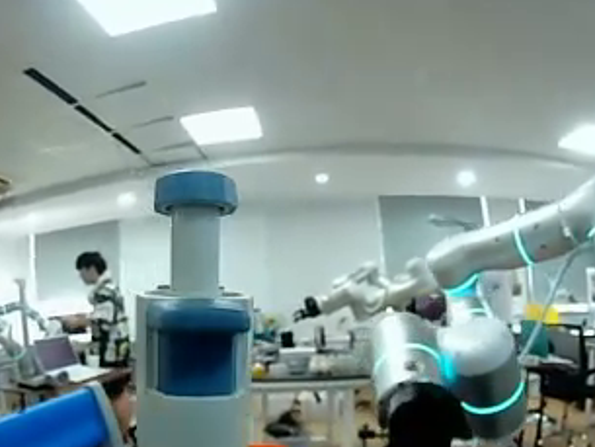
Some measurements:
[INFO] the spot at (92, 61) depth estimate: 218 cm
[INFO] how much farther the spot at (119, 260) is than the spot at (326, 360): 343 cm
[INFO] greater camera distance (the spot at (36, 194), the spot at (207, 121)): the spot at (36, 194)
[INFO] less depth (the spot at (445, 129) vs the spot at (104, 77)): the spot at (104, 77)
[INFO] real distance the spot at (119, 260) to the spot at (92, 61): 393 cm
